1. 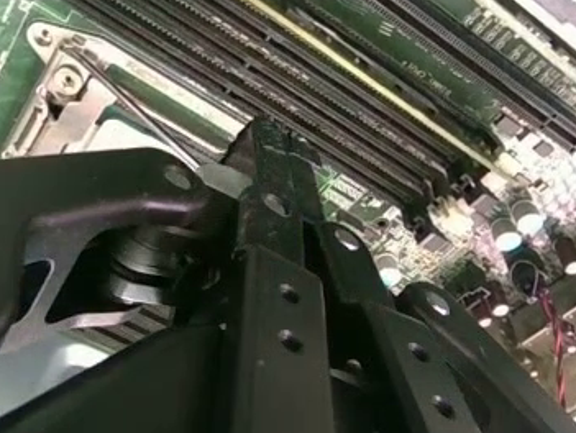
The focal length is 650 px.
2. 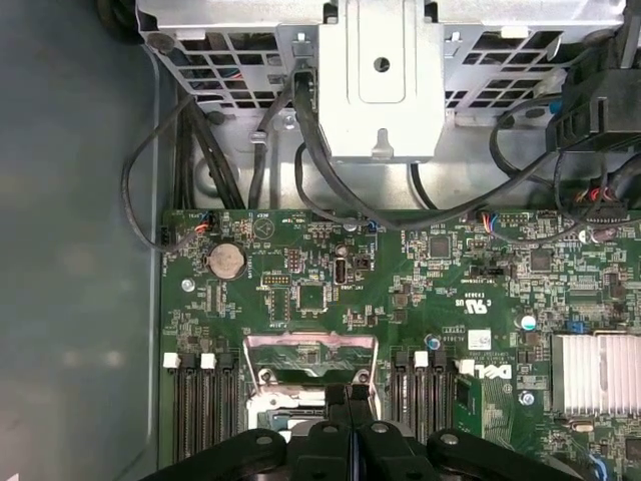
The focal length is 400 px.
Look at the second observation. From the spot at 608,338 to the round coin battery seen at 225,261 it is 21.8 cm.
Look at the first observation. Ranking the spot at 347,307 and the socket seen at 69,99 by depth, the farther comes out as the socket seen at 69,99.
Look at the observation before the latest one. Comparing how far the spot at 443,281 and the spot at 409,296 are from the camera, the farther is the spot at 443,281.
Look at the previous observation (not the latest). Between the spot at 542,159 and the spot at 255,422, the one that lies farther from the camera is the spot at 542,159.
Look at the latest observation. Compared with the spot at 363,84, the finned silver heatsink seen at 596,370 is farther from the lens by 6.5 cm.
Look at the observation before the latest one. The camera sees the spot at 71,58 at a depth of 18.2 cm.
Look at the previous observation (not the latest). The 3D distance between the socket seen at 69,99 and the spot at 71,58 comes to 1.6 cm.
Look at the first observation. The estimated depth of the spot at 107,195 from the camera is 9.5 cm.
